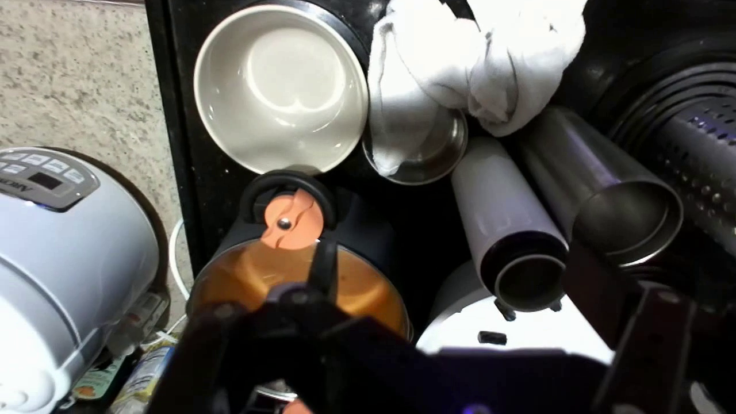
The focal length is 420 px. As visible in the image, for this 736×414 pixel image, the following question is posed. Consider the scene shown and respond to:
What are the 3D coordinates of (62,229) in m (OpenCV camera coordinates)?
(-0.328, 0.023, 0.450)

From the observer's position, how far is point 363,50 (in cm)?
42.9

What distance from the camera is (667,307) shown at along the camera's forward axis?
4.34 inches

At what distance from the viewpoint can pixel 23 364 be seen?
1.379 ft

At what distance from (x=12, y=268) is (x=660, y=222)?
56.9cm

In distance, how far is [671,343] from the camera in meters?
0.089

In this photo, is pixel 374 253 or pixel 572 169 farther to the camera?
pixel 374 253

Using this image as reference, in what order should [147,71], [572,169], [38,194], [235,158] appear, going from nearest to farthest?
[572,169] → [235,158] → [38,194] → [147,71]

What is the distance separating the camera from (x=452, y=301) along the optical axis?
503 mm

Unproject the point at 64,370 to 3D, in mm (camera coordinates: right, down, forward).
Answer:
(-315, 166, 433)

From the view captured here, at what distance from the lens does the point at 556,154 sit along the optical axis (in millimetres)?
368

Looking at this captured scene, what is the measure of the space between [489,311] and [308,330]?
0.539 meters

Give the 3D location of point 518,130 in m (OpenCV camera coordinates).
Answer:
(0.158, -0.083, 0.452)

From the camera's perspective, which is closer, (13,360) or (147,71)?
(13,360)

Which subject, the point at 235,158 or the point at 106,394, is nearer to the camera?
the point at 235,158

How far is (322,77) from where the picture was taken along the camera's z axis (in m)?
0.438

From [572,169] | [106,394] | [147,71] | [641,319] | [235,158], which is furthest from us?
[106,394]

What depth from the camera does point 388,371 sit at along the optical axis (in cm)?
8.2

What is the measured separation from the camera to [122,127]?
0.541 metres

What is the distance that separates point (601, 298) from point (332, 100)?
0.362 meters

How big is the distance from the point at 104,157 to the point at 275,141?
28.1 cm

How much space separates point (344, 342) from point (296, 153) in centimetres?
36.4

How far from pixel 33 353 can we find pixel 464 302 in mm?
445
